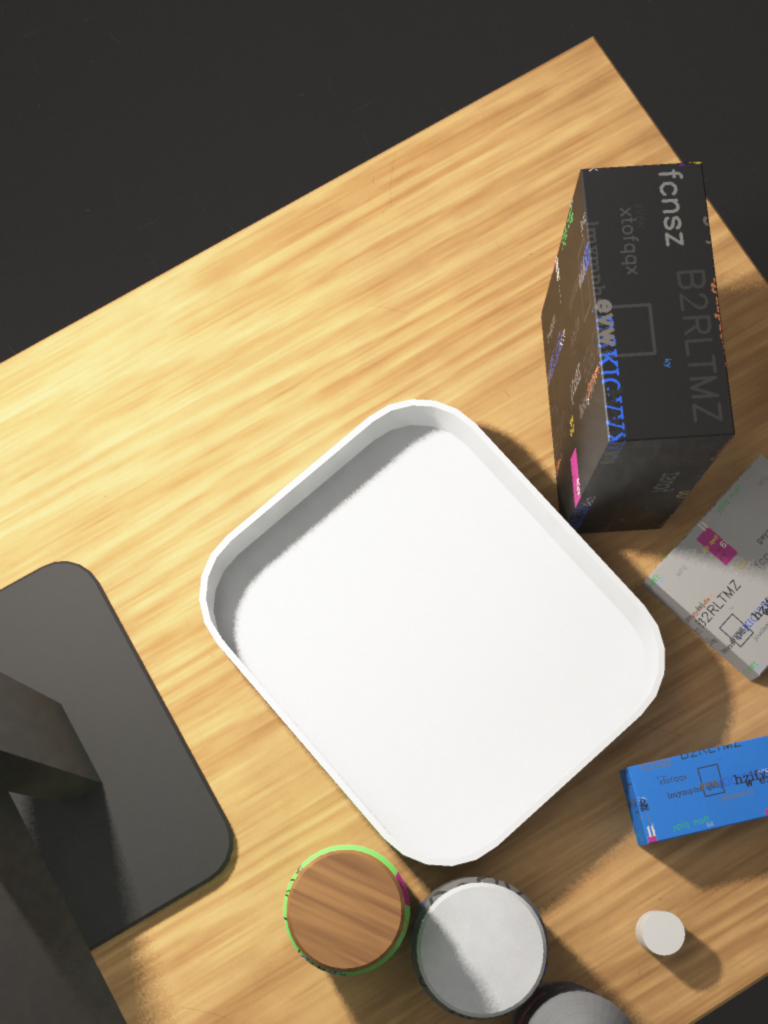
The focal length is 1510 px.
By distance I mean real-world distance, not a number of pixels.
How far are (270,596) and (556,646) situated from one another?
0.180 meters

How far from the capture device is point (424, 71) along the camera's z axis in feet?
6.738

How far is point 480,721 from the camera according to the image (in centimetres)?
92.5

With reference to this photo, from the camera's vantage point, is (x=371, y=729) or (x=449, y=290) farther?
(x=449, y=290)

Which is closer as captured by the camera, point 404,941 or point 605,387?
point 605,387

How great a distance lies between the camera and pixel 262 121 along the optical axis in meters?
2.037

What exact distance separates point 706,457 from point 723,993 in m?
0.329

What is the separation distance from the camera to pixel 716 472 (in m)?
0.965

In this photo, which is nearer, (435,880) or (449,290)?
(435,880)

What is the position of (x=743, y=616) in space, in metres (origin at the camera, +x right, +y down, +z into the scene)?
(0.217, 0.063, 0.915)

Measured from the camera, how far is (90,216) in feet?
6.580

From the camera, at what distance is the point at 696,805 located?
0.880 m

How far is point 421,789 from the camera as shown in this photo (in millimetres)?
916

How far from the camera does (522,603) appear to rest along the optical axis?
0.942 meters

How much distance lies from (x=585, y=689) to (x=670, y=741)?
2.38 inches

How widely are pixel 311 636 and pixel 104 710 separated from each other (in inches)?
5.26

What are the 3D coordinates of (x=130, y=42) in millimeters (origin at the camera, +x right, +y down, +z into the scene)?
(-346, -641, 2065)

